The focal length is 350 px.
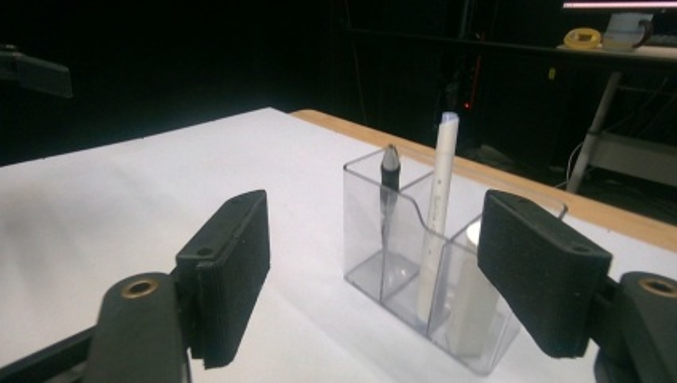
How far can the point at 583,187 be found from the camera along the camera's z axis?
1838mm

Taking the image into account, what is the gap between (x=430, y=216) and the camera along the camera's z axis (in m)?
0.239

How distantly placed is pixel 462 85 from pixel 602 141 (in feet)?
2.638

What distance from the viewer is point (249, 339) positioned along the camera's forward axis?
235 mm

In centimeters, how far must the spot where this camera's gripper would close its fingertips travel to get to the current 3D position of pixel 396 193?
10.1

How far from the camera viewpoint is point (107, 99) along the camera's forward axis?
821 millimetres

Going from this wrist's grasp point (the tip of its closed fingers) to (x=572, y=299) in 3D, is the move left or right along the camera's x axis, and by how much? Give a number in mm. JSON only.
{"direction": "right", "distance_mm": 37}

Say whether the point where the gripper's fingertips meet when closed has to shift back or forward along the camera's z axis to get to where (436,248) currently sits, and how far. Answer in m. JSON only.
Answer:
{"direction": "forward", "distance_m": 0.089}

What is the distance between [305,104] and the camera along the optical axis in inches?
56.09

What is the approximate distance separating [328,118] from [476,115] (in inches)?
66.70

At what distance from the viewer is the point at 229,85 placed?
3.614ft

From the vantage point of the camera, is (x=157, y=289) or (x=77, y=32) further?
(x=77, y=32)

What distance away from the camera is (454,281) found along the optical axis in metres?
0.201

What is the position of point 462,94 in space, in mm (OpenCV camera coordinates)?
(733, -572, 2054)

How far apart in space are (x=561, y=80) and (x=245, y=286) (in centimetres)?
194.8

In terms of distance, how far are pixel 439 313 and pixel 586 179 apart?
2.145 meters

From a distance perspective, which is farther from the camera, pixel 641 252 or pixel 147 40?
pixel 147 40

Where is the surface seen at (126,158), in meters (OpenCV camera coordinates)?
(-0.295, -0.045, 0.480)

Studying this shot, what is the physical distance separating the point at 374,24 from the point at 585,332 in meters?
1.627

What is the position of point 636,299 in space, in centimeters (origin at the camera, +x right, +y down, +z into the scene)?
(5.0, 1.8, 5.8)

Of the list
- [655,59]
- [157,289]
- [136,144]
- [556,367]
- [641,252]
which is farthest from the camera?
[655,59]

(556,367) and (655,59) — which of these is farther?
(655,59)

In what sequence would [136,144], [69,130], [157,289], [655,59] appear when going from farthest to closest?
[655,59] → [69,130] → [136,144] → [157,289]

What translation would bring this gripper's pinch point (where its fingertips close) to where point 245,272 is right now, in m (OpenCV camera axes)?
(-0.030, 0.011, -0.035)

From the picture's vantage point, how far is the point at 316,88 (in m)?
1.442

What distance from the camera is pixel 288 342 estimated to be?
23.4cm

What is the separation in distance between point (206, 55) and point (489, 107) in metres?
1.620
